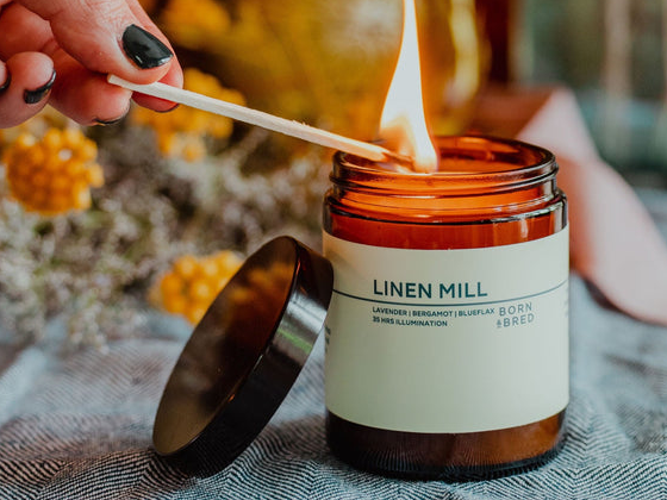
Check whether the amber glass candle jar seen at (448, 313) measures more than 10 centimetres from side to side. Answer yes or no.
no
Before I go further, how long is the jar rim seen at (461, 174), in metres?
Best guess, 0.066 metres.
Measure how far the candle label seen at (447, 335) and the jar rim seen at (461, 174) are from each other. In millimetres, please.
They're about 46 millimetres apart.
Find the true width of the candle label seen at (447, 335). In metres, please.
Somewhere near 0.069 metres.
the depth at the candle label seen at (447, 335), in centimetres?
Roughly 50.6 centimetres.
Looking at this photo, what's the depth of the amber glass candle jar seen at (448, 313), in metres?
About 0.505 metres from the camera.
